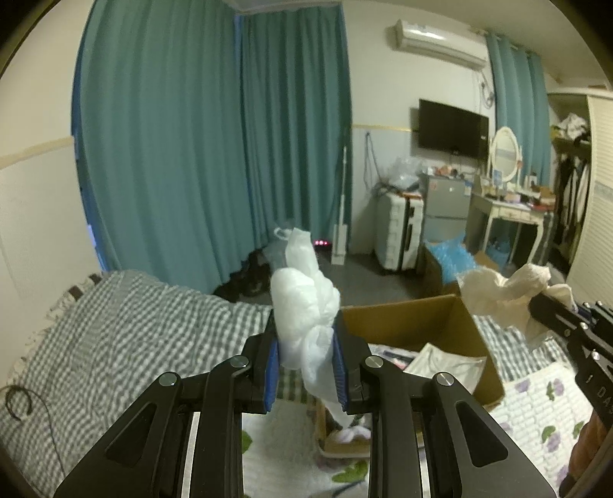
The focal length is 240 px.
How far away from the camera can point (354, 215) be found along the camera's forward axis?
202.1 cm

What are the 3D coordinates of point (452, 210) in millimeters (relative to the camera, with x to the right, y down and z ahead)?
(1102, -351, 1484)

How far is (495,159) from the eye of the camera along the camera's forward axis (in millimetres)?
1468

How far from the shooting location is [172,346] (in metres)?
0.381

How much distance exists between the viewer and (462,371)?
20.9 centimetres

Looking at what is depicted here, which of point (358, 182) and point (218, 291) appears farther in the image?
point (358, 182)

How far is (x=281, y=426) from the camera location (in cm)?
26.2

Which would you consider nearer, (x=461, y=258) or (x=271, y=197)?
(x=461, y=258)

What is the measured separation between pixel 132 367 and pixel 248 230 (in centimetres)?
180.2

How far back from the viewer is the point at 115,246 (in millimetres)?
702

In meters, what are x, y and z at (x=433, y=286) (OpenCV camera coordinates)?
(0.876, 0.199, 1.426)

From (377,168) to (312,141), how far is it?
0.595m

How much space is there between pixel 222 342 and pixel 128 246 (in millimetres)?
714

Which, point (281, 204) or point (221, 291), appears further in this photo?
point (281, 204)

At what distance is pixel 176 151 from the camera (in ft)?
3.303

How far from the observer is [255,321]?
1.467 ft

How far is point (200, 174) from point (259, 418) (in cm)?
134.4
